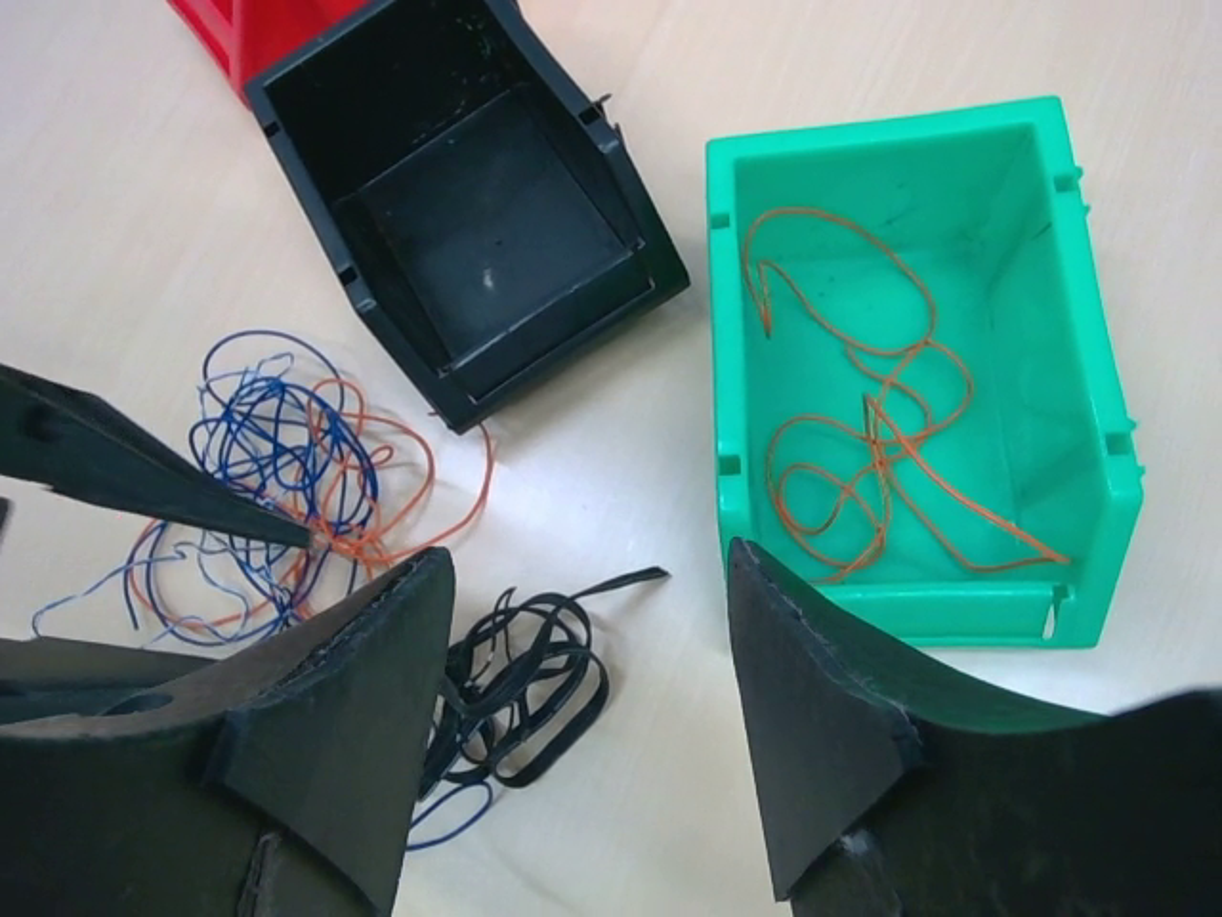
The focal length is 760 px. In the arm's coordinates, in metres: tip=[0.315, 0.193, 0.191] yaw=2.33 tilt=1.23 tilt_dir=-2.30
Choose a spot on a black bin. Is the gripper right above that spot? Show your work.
Black bin: at (472, 195)
Where the gripper would land: (695, 651)
Gap right in the picture ≈ -0.101 m
Gap up in the picture ≈ 0.226 m
Picture right, in the arm's axes = (cos(yaw), sin(yaw)) = (cos(2.33), sin(2.33)) = (-0.688, 0.725)
Picture up, in the arm's axes = (-sin(yaw), cos(yaw)) = (-0.725, -0.688)
Move = gap right × picture right + gap up × picture up = -0.101 × (-0.688, 0.725) + 0.226 × (-0.725, -0.688) = (-0.094, -0.229) m
Goal = tip + move = (0.315, 0.193) + (-0.094, -0.229) = (0.221, -0.036) m
Distance to move = √((-0.094)² + (-0.229)²) = 0.248 m
Lined up (within 0.02 m)? 0.248 ≥ 0.02, so no
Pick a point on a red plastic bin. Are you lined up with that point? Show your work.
Red plastic bin: at (249, 37)
Where the gripper would land: (695, 651)
Gap right in the picture ≈ -0.200 m
Gap up in the picture ≈ 0.295 m
Picture right, in the arm's axes = (cos(yaw), sin(yaw)) = (cos(2.33), sin(2.33)) = (-0.688, 0.725)
Picture up, in the arm's axes = (-sin(yaw), cos(yaw)) = (-0.725, -0.688)
Move = gap right × picture right + gap up × picture up = -0.200 × (-0.688, 0.725) + 0.295 × (-0.725, -0.688) = (-0.076, -0.348) m
Goal = tip + move = (0.315, 0.193) + (-0.076, -0.348) = (0.239, -0.155) m
Distance to move = √((-0.076)² + (-0.348)²) = 0.356 m
Lined up (within 0.02 m)? 0.356 ≥ 0.02, so no
